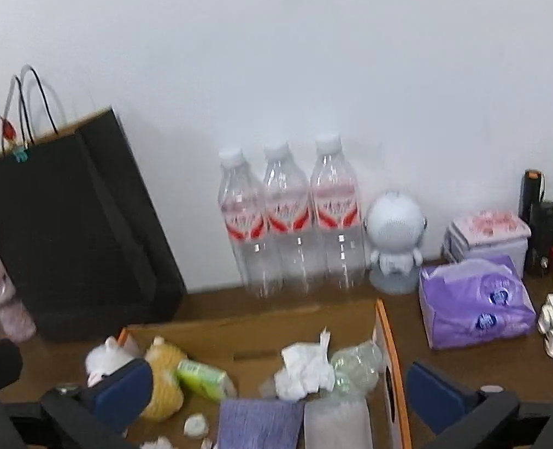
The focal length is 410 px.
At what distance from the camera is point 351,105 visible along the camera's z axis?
0.50 meters

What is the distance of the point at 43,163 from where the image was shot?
453 millimetres

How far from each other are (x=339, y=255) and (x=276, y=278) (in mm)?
101

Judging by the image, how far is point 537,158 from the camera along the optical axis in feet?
1.66

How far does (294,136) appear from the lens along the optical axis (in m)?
0.53

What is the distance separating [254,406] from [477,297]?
0.908 feet

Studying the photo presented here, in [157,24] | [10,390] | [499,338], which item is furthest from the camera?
[10,390]

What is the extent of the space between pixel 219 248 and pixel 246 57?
0.954ft

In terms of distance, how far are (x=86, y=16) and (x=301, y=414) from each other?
56.4 centimetres

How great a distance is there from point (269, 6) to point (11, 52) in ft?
1.27

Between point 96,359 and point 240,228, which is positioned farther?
point 240,228

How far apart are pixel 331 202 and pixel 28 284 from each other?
1.563 feet

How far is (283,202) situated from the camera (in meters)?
0.52

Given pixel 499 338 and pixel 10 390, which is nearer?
pixel 499 338

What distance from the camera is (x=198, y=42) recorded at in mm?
474

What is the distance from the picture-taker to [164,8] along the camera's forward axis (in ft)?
1.48

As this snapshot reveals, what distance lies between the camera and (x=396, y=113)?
0.50 metres

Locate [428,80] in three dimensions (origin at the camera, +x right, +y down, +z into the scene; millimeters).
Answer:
(193, -189, 475)

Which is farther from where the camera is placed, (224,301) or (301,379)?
(224,301)

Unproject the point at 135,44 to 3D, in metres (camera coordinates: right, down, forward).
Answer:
(-0.183, -0.241, 0.476)

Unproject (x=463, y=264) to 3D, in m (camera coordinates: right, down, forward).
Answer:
(0.216, 0.043, 0.435)

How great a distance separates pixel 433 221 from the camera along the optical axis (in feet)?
1.88

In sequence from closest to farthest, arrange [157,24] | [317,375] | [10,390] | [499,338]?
[317,375], [499,338], [157,24], [10,390]
